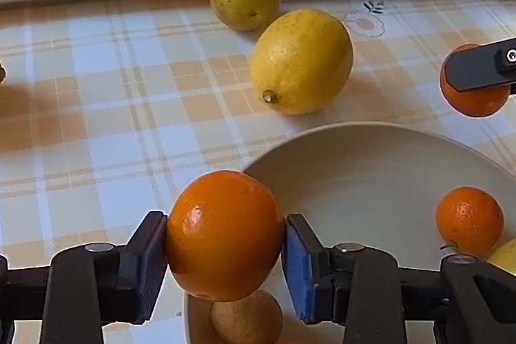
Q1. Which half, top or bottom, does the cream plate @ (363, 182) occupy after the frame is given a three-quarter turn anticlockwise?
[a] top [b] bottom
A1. b

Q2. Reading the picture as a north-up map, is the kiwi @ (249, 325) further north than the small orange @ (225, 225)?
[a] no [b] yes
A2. a

